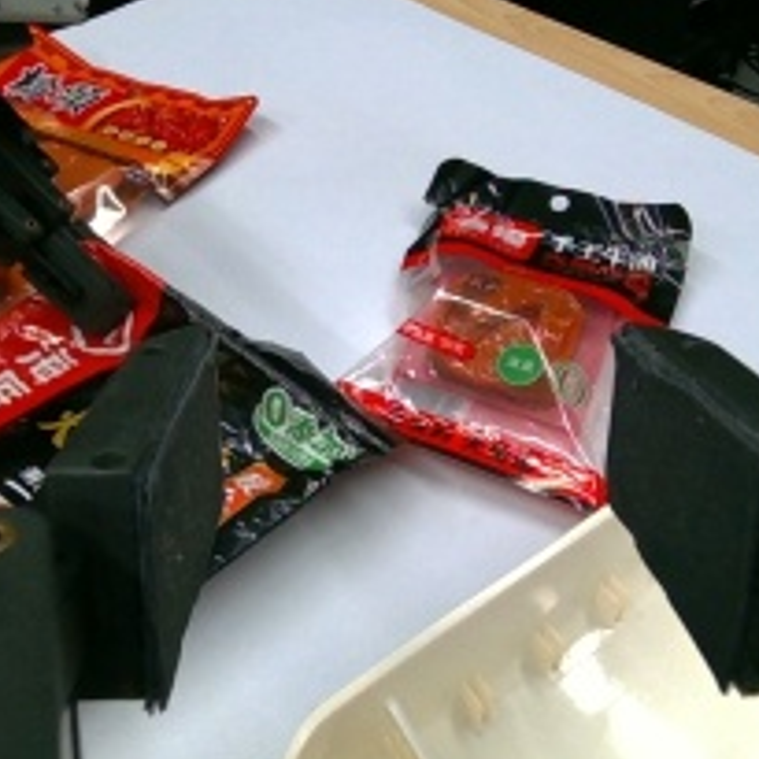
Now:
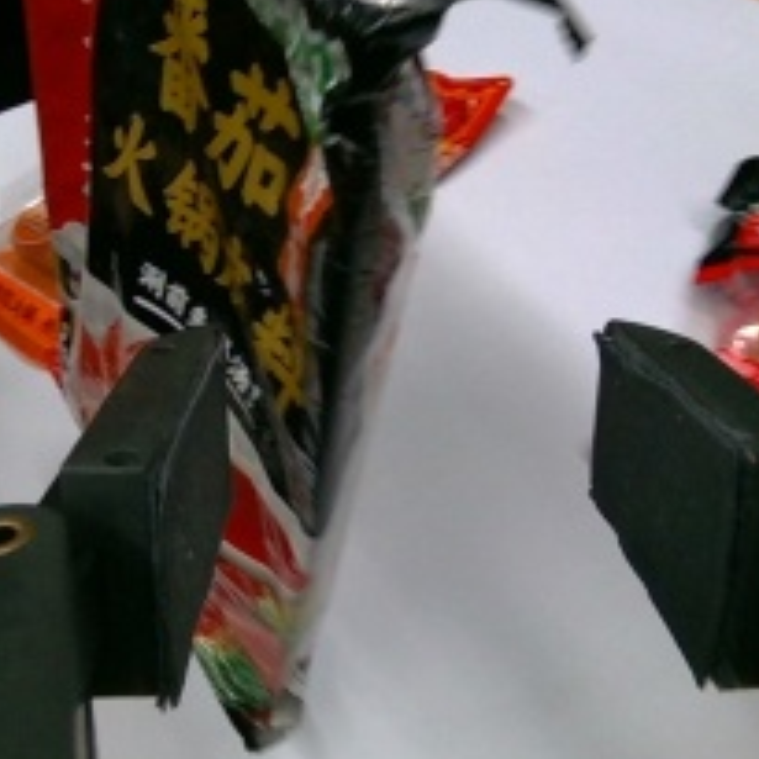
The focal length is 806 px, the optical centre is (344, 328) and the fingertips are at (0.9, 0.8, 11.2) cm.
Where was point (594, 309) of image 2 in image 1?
[319, 295]
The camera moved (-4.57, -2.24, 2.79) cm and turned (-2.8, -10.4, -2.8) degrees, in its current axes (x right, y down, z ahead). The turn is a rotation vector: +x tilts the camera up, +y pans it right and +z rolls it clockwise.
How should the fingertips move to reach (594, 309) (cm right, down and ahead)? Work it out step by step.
Same point in image 1: (319, 295)
Lens distortion: small
Corrected for the turn = (319, 295) rotated by (2.8, 10.4, 2.8) degrees = (469, 257)
Parallax in x = 469 - 594 = -125 px
Pixels from centre = 469 - 344 = 125 px
Depth = (focal length * move right - pixels from centre * move ahead) / parallax = (806 * (-4.57) - 125 * 2.79) / (-125) = (-3683.42 - 348.75) / (-125) = -4032.17 / (-125) = 32.3 cm
Right of the camera = (x - centre x) * depth / focal length = (594 - 344) * 32.3 / 806 = 10.0 cm
Down from the camera = (y - centre y) * depth / focal length = (309 - 328) * 32.3 / 806 = -0.8 cm
From the fingertips = (right, down, depth) - fingertips = (10.0, -0.8, 32.3) - (0.9, 0.8, 11.2) = (9.1, -1.6, 21.1) cm
Between the fingers? no
